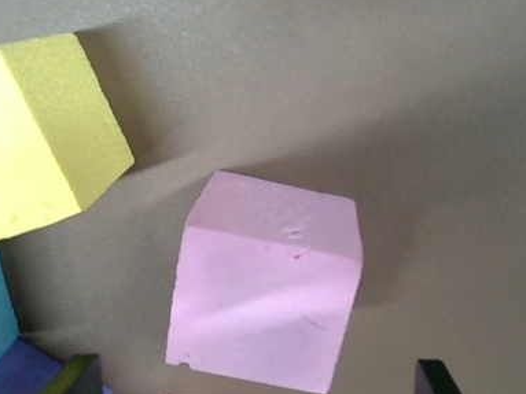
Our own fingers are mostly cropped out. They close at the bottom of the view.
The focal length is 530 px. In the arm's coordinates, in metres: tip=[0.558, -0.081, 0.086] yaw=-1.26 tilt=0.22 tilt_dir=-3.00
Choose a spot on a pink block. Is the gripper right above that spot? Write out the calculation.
Pink block: pixel (268, 275)
Going straight down, the gripper lands at: (267, 327)
Error right in the picture ≈ 0.002 m
Error up in the picture ≈ 0.022 m
Picture right, in the arm's axes = (cos(yaw), sin(yaw)) = (cos(-1.26), sin(-1.26)) = (0.306, -0.952)
Picture up, in the arm's axes = (-sin(yaw), cos(yaw)) = (0.952, 0.306)
Move = error right * picture right + error up * picture up = 0.002 * (0.306, -0.952) + 0.022 * (0.952, 0.306) = (0.022, 0.005) m
Target = tip + move = (0.558, -0.081) + (0.022, 0.005) = (0.580, -0.076) m
Distance to move = sqrt(0.022^2 + 0.005^2) = 0.023 m
Lined up (within 0.02 m)? 0.023 >= 0.02, so no
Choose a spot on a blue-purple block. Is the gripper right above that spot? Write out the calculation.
Blue-purple block: pixel (24, 371)
Going straight down, the gripper lands at: (267, 327)
Error right in the picture ≈ -0.124 m
Error up in the picture ≈ -0.054 m
Picture right, in the arm's axes = (cos(yaw), sin(yaw)) = (cos(-1.26), sin(-1.26)) = (0.306, -0.952)
Picture up, in the arm's axes = (-sin(yaw), cos(yaw)) = (0.952, 0.306)
Move = error right * picture right + error up * picture up = -0.124 * (0.306, -0.952) + (-0.054) * (0.952, 0.306) = (-0.089, 0.102) m
Target = tip + move = (0.558, -0.081) + (-0.089, 0.102) = (0.469, 0.021) m
Distance to move = sqrt((-0.089)^2 + 0.102^2) = 0.135 m
Lined up (within 0.02 m)? 0.135 >= 0.02, so no
